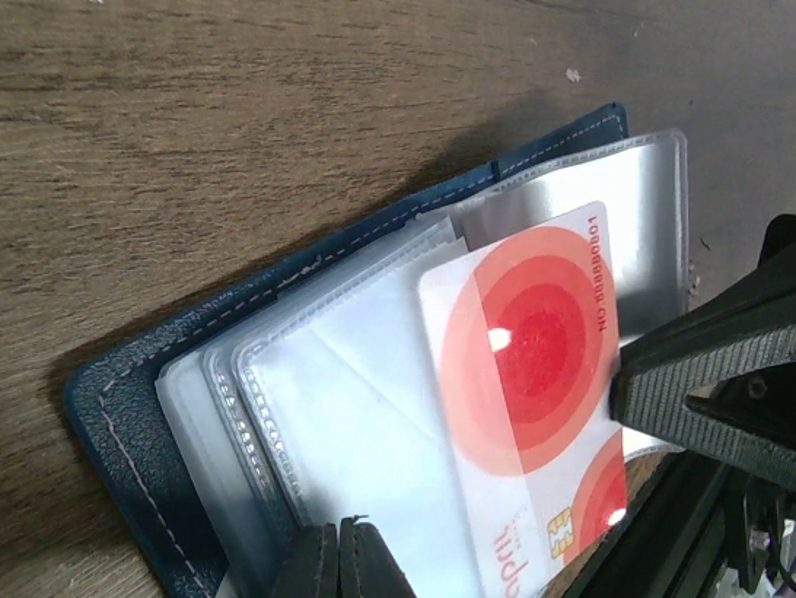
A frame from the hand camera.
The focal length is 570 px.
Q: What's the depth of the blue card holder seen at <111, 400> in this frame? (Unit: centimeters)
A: 7.8
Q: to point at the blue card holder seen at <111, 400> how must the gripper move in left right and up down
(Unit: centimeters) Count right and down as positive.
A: (-3.1, -3.3)
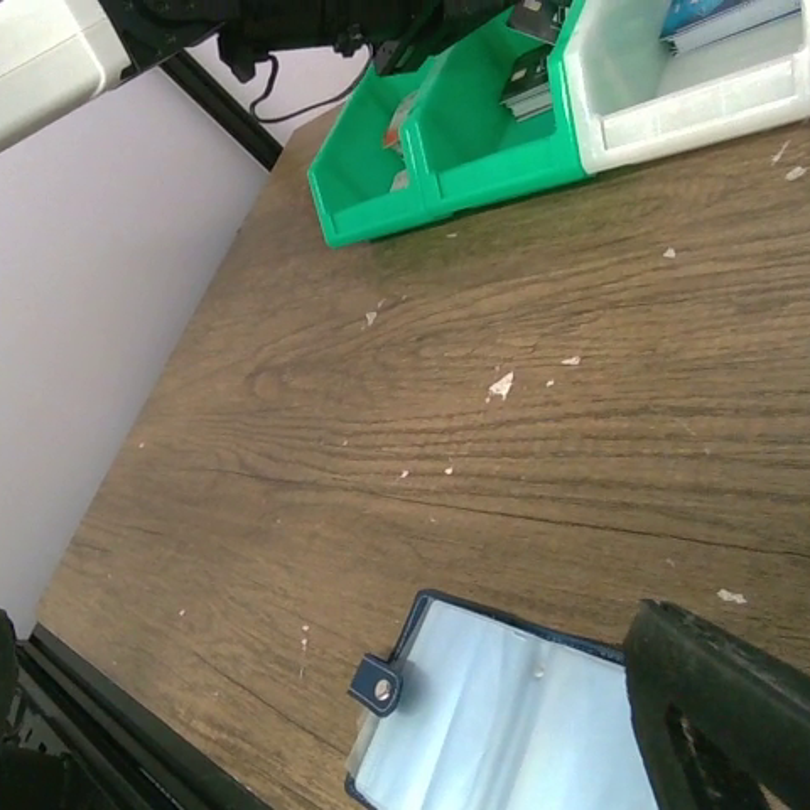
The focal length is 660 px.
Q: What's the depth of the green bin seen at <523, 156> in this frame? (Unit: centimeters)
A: 40.9
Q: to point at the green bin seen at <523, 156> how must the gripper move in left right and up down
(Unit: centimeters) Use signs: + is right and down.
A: (12.8, -3.9)
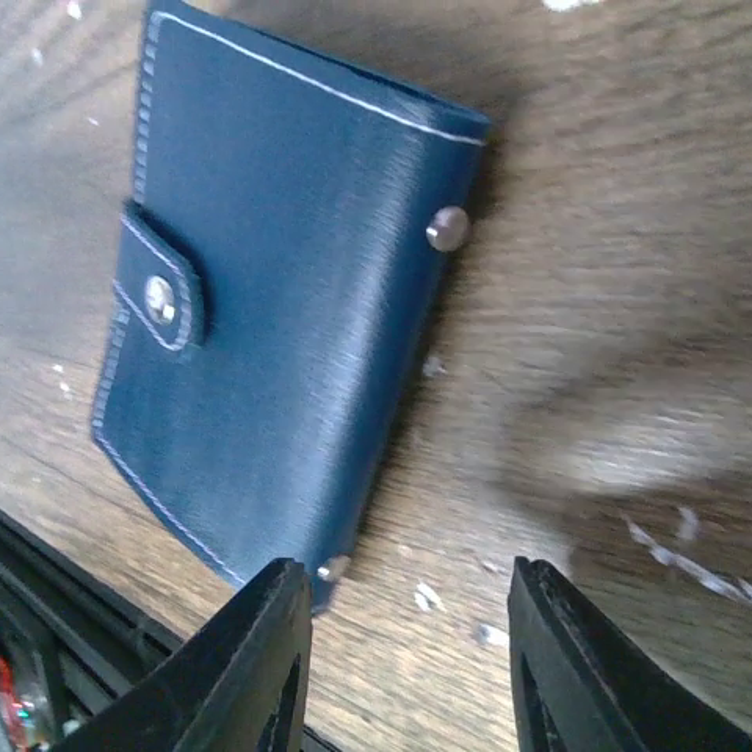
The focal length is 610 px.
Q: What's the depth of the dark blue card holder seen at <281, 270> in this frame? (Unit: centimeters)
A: 10.2
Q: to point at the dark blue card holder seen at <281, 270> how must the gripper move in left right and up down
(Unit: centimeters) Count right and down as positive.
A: (-2.2, -4.4)
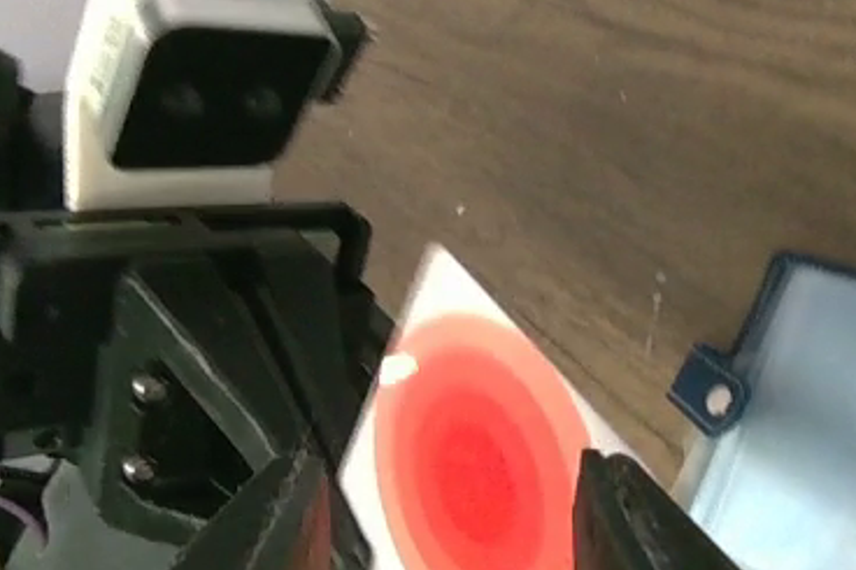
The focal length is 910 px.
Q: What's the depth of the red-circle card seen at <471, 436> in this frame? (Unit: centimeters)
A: 14.4
